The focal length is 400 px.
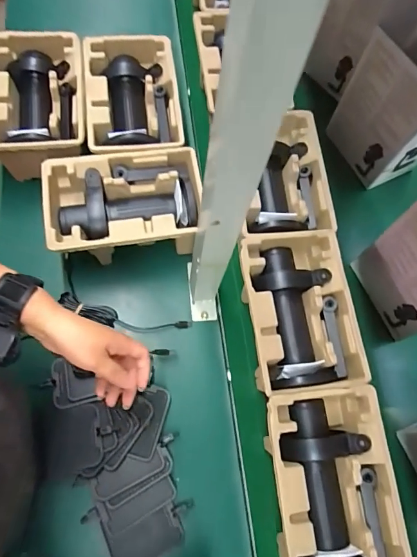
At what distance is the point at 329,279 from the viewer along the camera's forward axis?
22.65 inches

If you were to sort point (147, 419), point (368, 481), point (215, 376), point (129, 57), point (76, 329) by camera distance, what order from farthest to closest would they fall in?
point (129, 57) > point (215, 376) > point (147, 419) > point (368, 481) > point (76, 329)

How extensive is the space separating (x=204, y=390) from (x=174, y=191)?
12.29 inches

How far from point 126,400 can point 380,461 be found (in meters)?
0.323

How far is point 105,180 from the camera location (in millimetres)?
580

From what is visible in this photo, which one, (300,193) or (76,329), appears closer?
(76,329)

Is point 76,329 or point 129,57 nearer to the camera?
point 76,329

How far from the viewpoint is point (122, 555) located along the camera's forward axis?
51.5 centimetres

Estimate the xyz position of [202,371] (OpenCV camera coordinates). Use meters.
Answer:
(-0.010, 0.148, 0.630)

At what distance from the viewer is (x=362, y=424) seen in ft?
1.683

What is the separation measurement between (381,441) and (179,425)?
285 millimetres

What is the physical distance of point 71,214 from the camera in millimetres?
591

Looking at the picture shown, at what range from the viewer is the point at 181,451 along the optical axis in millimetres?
595

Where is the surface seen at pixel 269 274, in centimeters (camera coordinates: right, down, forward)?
(8.8, -0.6, 57.7)

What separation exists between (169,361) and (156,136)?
1.166 feet

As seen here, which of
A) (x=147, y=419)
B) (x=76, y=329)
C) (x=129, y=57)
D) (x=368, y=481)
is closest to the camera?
(x=76, y=329)

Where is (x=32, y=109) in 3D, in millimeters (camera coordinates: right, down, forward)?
(-295, -283, 665)

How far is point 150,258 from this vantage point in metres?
0.668

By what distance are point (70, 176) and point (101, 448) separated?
1.274ft

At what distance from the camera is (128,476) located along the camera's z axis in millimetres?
539

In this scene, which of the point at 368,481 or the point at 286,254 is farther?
the point at 286,254

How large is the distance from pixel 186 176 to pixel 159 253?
136mm

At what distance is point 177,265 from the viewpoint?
0.667 meters
